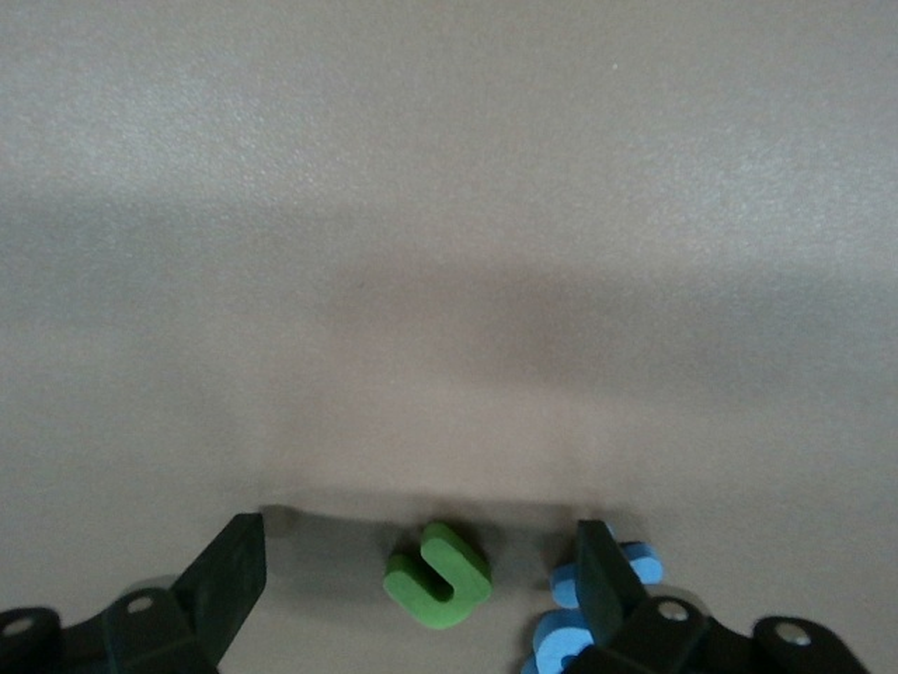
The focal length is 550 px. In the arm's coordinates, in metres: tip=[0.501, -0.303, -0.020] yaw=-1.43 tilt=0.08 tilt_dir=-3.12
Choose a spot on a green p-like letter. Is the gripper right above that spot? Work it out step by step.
Green p-like letter: pixel (441, 589)
Where the gripper would land: (419, 548)
Offset right in the picture ≈ 0.007 m
Offset up in the picture ≈ -0.003 m
Picture right, in the arm's axes = (cos(yaw), sin(yaw)) = (cos(-1.43), sin(-1.43)) = (0.140, -0.990)
Picture up, in the arm's axes = (-sin(yaw), cos(yaw)) = (0.990, 0.140)
Move = offset right × picture right + offset up × picture up = 0.007 × (0.140, -0.990) + (-0.003) × (0.990, 0.140) = (-0.002, -0.007) m
Target = tip + move = (0.501, -0.303) + (-0.002, -0.007) = (0.499, -0.310) m
Length of the move = √((-0.002)² + (-0.007)²) = 0.007 m
Lined up (within 0.02 m)? 0.007 < 0.02, so yes
